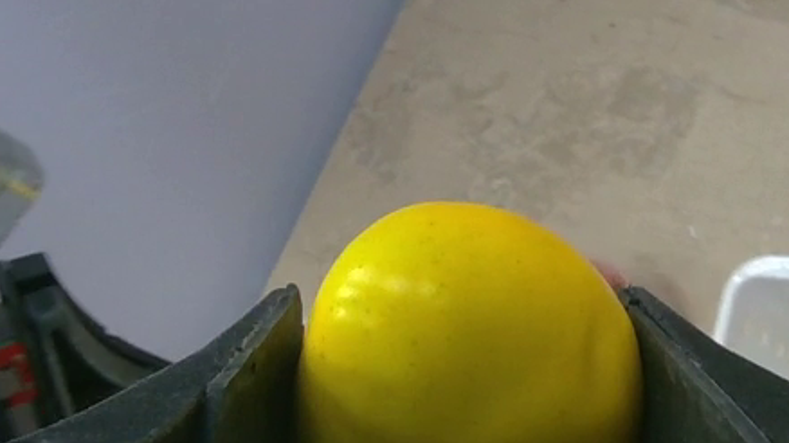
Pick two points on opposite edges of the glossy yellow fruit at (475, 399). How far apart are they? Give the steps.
Real size ~ 5.0 cm
Opposite edges: (297, 384), (638, 413)
Apparent size = sqrt((638 - 297)**2 + (413 - 384)**2) = 342 px
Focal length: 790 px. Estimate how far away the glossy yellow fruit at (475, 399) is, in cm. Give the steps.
Depth = focal length * real size / apparent size = 790 * 5.0 / 342 = 11.5 cm
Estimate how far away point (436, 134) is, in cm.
68.1
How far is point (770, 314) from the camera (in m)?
0.347
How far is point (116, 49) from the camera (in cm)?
67.5
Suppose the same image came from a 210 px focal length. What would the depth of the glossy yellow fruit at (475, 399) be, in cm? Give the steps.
Depth = focal length * real size / apparent size = 210 * 5.0 / 342 = 3.1 cm
